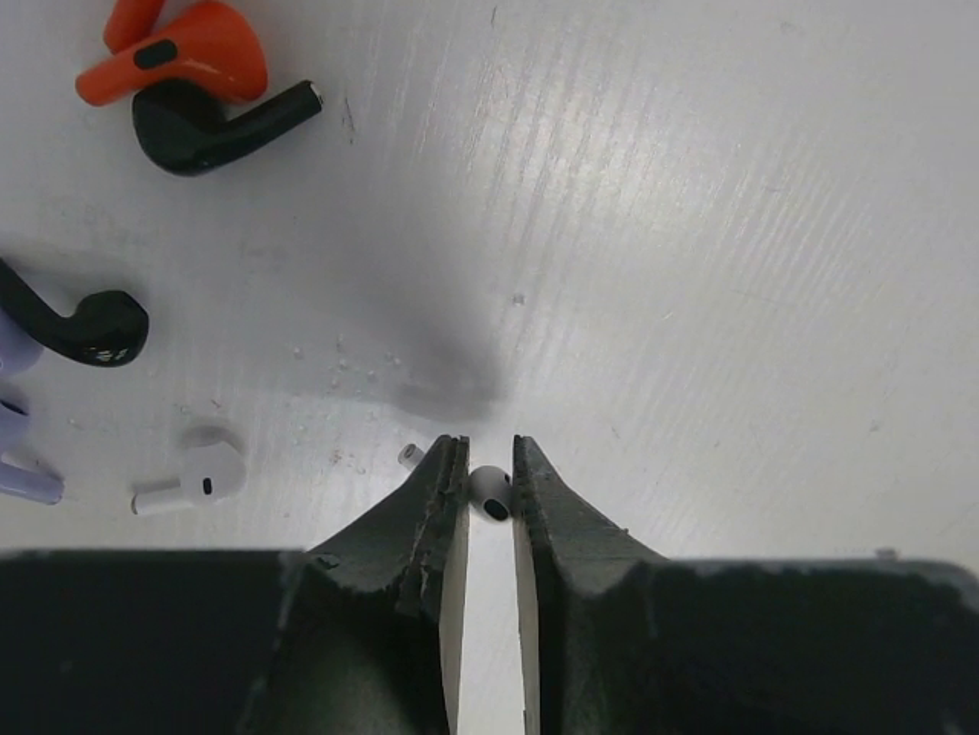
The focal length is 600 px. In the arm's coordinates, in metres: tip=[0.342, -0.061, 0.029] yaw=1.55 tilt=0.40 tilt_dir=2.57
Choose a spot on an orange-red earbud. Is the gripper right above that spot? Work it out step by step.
Orange-red earbud: at (208, 46)
Spot straight below the gripper: (479, 412)
Gap right in the picture ~ -0.047 m
Gap up in the picture ~ 0.088 m
Picture right, in the arm's axes = (cos(yaw), sin(yaw)) = (cos(1.55), sin(1.55)) = (0.021, 1.000)
Picture up, in the arm's axes = (-sin(yaw), cos(yaw)) = (-1.000, 0.021)
Move = gap right * picture right + gap up * picture up = -0.047 * (0.021, 1.000) + 0.088 * (-1.000, 0.021) = (-0.089, -0.045) m
Target = tip + move = (0.342, -0.061) + (-0.089, -0.045) = (0.253, -0.106) m
Distance to move = sqrt((-0.089)**2 + (-0.045)**2) = 0.100 m
Lined up (within 0.02 m)? 0.100 >= 0.02, so no
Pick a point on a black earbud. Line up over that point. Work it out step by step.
Black earbud: at (185, 133)
Spot straight below the gripper: (479, 412)
Gap right in the picture ~ -0.055 m
Gap up in the picture ~ 0.075 m
Picture right, in the arm's axes = (cos(yaw), sin(yaw)) = (cos(1.55), sin(1.55)) = (0.021, 1.000)
Picture up, in the arm's axes = (-sin(yaw), cos(yaw)) = (-1.000, 0.021)
Move = gap right * picture right + gap up * picture up = -0.055 * (0.021, 1.000) + 0.075 * (-1.000, 0.021) = (-0.076, -0.053) m
Target = tip + move = (0.342, -0.061) + (-0.076, -0.053) = (0.266, -0.114) m
Distance to move = sqrt((-0.076)**2 + (-0.053)**2) = 0.093 m
Lined up already (within 0.02 m)? 0.093 >= 0.02, so no
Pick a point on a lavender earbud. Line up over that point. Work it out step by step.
Lavender earbud: at (22, 483)
Spot straight below the gripper: (479, 412)
Gap right in the picture ~ -0.110 m
Gap up in the picture ~ -0.001 m
Picture right, in the arm's axes = (cos(yaw), sin(yaw)) = (cos(1.55), sin(1.55)) = (0.021, 1.000)
Picture up, in the arm's axes = (-sin(yaw), cos(yaw)) = (-1.000, 0.021)
Move = gap right * picture right + gap up * picture up = -0.110 * (0.021, 1.000) + (-0.001) * (-1.000, 0.021) = (-0.001, -0.110) m
Target = tip + move = (0.342, -0.061) + (-0.001, -0.110) = (0.341, -0.171) m
Distance to move = sqrt((-0.001)**2 + (-0.110)**2) = 0.110 m
Lined up already (within 0.02 m)? 0.110 >= 0.02, so no
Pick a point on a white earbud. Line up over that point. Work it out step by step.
White earbud: at (211, 475)
Spot straight below the gripper: (479, 412)
Gap right in the picture ~ -0.068 m
Gap up in the picture ~ -0.004 m
Picture right, in the arm's axes = (cos(yaw), sin(yaw)) = (cos(1.55), sin(1.55)) = (0.021, 1.000)
Picture up, in the arm's axes = (-sin(yaw), cos(yaw)) = (-1.000, 0.021)
Move = gap right * picture right + gap up * picture up = -0.068 * (0.021, 1.000) + (-0.004) * (-1.000, 0.021) = (0.003, -0.068) m
Target = tip + move = (0.342, -0.061) + (0.003, -0.068) = (0.345, -0.129) m
Distance to move = sqrt(0.003**2 + (-0.068)**2) = 0.068 m
Lined up already (within 0.02 m)? 0.068 >= 0.02, so no
